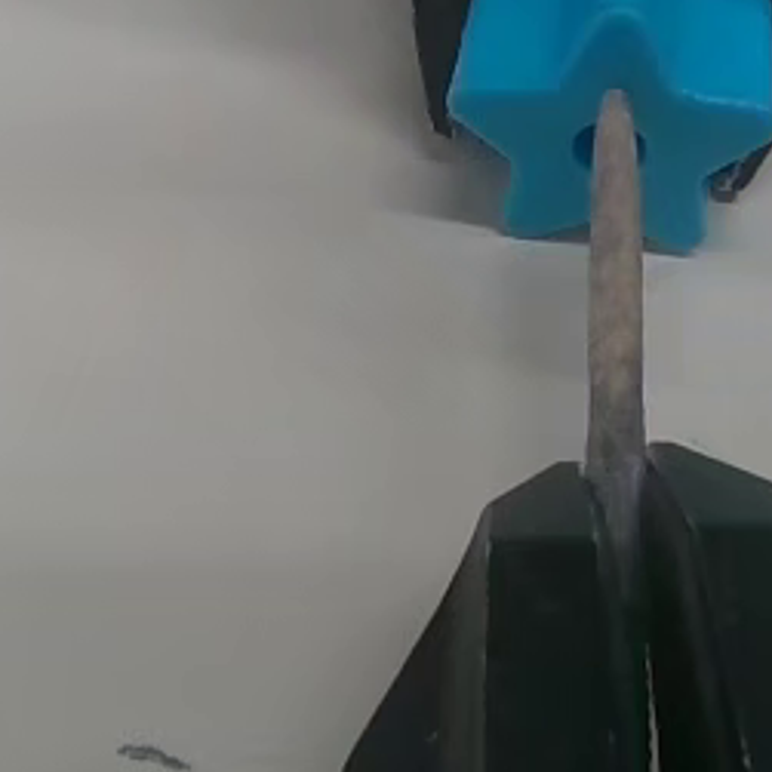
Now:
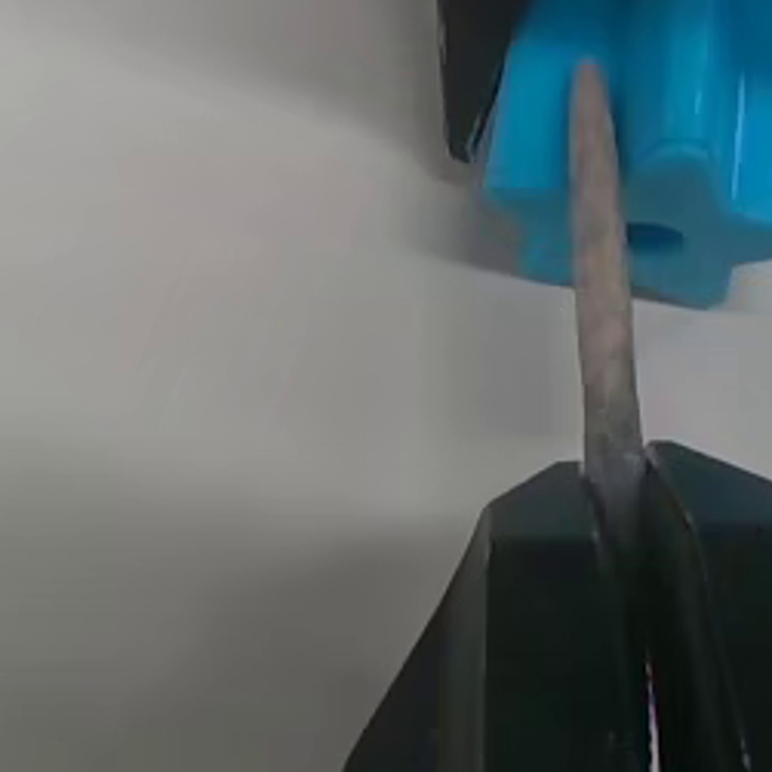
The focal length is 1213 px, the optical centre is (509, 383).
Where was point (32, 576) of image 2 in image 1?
[68, 540]
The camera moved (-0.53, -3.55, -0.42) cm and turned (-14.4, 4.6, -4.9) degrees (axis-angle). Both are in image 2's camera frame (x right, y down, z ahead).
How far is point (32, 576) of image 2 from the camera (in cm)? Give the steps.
In image 1: (68, 540)
Lens distortion: small
With the camera's turn undone = (68, 540) rotated by (14.4, -4.6, 4.9) degrees = (-47, 190)
Disparity in y = 190 − 576 = -386 px
Pixels from centre = 190 − 383 = -193 px
Depth = (focal length × move down − pixels from centre × move ahead) ÷ disparity = (1213 × (-3.55) − (-193) × (-0.42)) ÷ (-386) = (-4306.15 − 81.06) ÷ (-386) = -4387.21 ÷ (-386) = 11.4 cm
